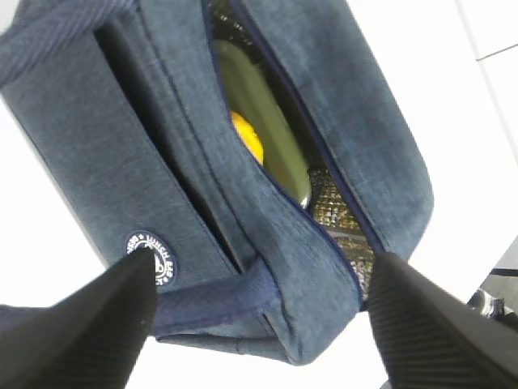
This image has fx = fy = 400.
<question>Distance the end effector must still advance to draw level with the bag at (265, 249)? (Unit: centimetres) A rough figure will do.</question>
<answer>5</answer>
